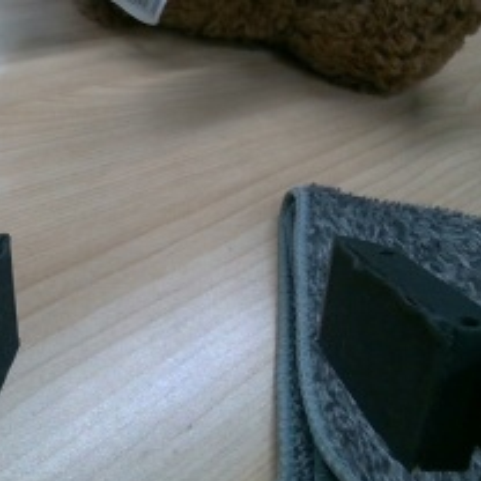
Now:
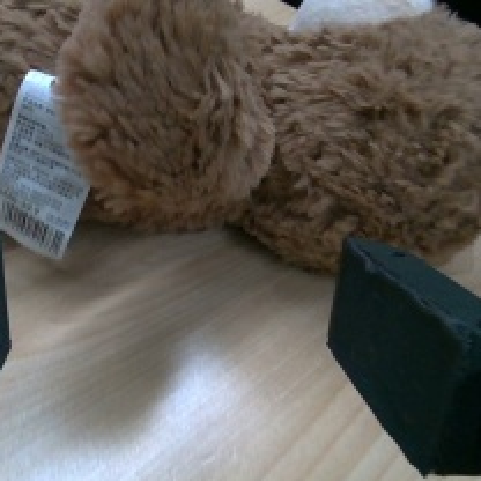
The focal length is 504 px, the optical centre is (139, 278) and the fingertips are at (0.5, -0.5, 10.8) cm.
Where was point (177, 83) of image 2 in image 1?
out of view
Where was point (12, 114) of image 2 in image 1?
out of view
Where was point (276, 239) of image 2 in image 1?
[311, 38]
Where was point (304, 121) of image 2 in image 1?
out of view
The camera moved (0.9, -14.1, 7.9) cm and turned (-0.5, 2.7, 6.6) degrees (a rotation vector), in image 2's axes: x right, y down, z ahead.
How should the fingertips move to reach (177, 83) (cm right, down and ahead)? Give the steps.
Match in image 1: out of view, so can't triangulate
Depth: about 13.4 cm
Right of the camera = (x - centre x) * depth / focal length = (177 - 139) * 13.4 / 504 = 1.0 cm
Down from the camera = (y - centre y) * depth / focal length = (83 - 278) * 13.4 / 504 = -5.2 cm
Offset = (right, down, depth) - fingertips = (1.0, -5.2, 13.4) - (0.5, -0.5, 10.8) = (0.5, -4.7, 2.6) cm
Is that point where the fingertips would close? no
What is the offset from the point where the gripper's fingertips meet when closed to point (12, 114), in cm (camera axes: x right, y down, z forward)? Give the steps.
Match in image 1: out of view, so can't triangulate
Depth: about 18.0 cm
Right of the camera = (x - centre x) * depth / focal length = (12 - 139) * 18.0 / 504 = -4.5 cm
Down from the camera = (y - centre y) * depth / focal length = (114 - 278) * 18.0 / 504 = -5.9 cm
Offset = (right, down, depth) - fingertips = (-4.5, -5.9, 18.0) - (0.5, -0.5, 10.8) = (-5.0, -5.4, 7.2) cm
Is that point where the fingertips would close? no
